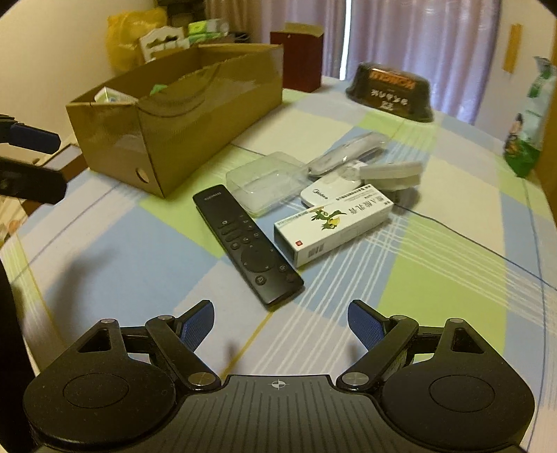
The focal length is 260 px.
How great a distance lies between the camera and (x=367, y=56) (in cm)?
121.7

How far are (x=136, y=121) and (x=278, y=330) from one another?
0.786ft

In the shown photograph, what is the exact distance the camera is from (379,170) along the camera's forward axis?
10.67 inches

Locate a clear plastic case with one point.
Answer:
(265, 182)

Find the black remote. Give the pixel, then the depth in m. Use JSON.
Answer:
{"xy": [246, 244], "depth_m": 0.234}

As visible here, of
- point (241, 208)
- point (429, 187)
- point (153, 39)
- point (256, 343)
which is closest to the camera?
point (256, 343)

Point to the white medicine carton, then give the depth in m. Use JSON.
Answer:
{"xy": [331, 226], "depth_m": 0.234}

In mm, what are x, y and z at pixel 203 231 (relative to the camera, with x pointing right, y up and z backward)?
(-77, -5, -264)

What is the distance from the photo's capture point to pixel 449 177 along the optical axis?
0.342 metres

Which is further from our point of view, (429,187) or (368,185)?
(429,187)

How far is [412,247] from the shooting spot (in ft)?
0.819

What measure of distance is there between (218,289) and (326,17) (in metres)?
1.618

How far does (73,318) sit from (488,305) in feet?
1.379

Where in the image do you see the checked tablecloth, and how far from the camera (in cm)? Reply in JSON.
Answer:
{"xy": [436, 279], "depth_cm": 22.2}

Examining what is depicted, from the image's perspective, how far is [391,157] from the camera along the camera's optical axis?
364 mm

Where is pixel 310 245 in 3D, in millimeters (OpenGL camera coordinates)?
(27, -16, -220)

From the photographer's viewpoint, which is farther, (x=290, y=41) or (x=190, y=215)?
(x=290, y=41)

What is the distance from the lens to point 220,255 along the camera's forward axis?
0.244 metres

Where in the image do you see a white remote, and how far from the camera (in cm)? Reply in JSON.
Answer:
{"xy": [321, 196], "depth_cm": 28.2}

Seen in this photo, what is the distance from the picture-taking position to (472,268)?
228 mm

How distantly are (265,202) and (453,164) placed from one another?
33.6 cm

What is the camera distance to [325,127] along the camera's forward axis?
430 millimetres

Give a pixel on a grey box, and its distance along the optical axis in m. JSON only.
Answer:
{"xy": [391, 173], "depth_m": 0.259}
